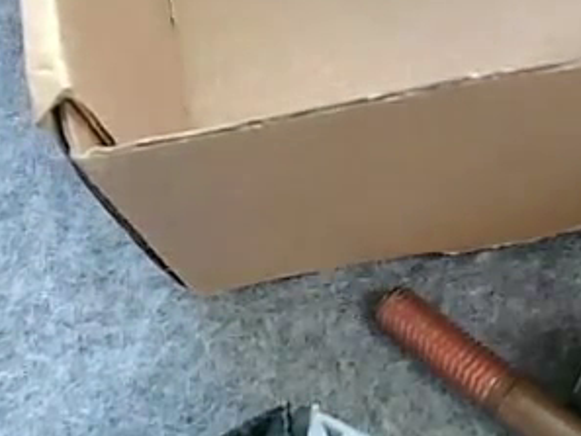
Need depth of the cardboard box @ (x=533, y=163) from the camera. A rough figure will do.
13 centimetres
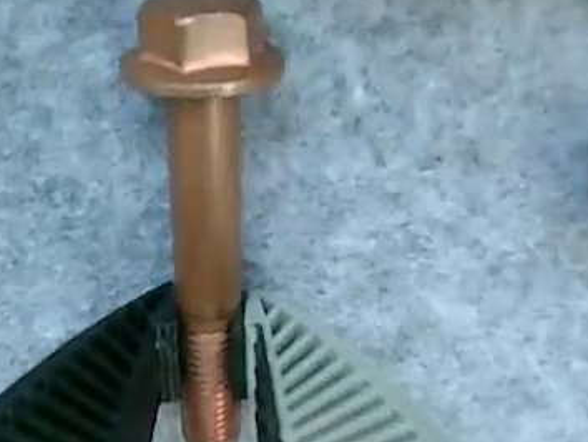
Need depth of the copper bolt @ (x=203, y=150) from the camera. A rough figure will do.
9 centimetres
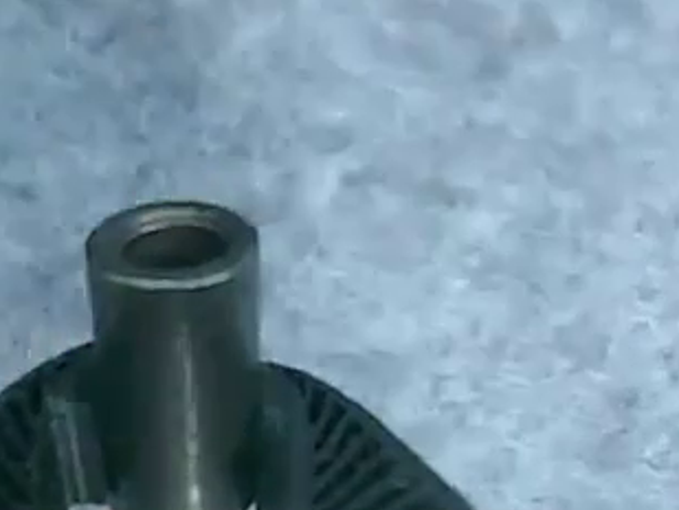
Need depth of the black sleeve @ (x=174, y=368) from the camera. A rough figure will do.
10 centimetres
